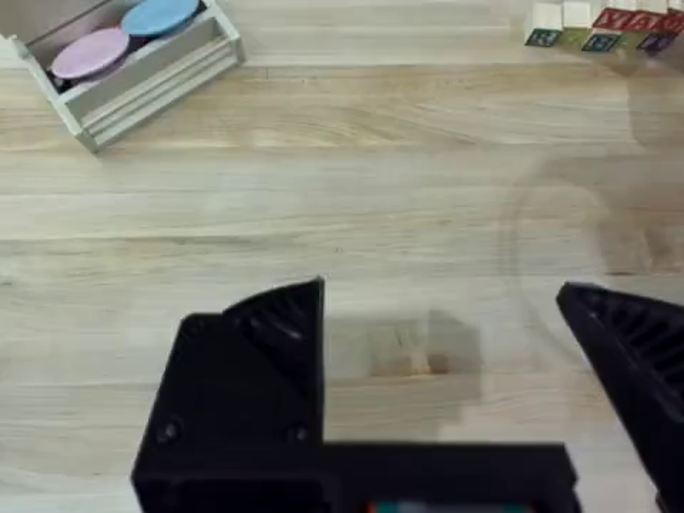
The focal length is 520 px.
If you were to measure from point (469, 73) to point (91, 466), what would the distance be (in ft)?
1.747

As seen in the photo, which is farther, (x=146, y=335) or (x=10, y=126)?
(x=10, y=126)

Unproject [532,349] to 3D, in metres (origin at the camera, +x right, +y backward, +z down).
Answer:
(0.179, -0.494, 0.088)

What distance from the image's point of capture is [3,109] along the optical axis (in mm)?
527

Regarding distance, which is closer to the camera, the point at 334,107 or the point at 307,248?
the point at 307,248

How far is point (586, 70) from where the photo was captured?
1.853 ft

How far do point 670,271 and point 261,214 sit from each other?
40.5 cm

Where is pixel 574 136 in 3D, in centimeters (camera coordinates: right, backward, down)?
(24.1, -54.7, -12.5)

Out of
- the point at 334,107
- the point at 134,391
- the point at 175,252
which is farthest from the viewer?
the point at 334,107

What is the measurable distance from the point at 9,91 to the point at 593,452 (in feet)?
2.211

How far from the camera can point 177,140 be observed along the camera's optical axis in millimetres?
526

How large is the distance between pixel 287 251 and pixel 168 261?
0.115 m

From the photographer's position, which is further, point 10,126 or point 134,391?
point 10,126

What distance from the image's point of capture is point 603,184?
1.758 feet

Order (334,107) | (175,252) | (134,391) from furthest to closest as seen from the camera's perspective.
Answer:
(334,107) → (175,252) → (134,391)

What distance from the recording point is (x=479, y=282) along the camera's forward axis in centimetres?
50.6

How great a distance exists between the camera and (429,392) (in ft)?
1.576

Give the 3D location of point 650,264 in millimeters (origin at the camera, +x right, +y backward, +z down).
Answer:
(302, -519, 8)

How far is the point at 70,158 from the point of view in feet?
1.695

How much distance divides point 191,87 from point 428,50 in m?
0.253

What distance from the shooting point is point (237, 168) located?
522 mm

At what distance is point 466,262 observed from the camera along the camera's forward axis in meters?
0.510

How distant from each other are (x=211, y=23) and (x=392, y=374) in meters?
0.387
